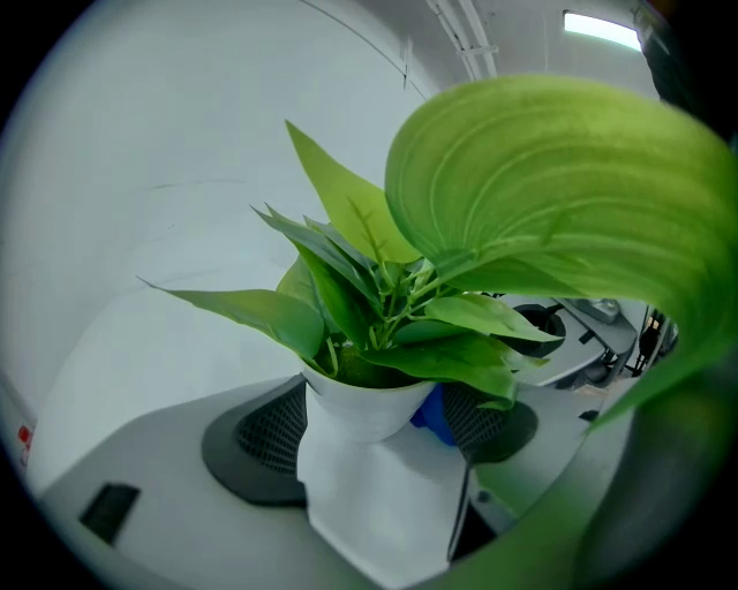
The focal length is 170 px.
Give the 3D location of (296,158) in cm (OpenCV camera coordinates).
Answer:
(-31.1, -56.2, 57.3)

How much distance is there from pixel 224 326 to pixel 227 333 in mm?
26

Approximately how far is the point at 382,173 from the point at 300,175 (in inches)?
21.74

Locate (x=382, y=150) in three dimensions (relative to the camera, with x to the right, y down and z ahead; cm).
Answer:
(5.7, -88.2, 88.0)

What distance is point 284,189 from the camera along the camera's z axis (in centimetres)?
58.9

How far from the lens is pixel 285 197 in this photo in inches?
23.84

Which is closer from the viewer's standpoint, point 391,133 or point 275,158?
point 275,158

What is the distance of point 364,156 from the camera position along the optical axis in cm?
81.0

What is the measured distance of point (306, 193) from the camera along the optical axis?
2.173ft

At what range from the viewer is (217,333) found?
34.6cm

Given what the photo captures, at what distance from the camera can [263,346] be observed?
1.100ft

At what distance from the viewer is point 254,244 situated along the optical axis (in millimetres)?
576

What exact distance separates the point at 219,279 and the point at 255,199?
0.31m

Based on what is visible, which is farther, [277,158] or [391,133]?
[391,133]

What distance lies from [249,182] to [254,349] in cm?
57.7

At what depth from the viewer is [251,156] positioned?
44.8 centimetres
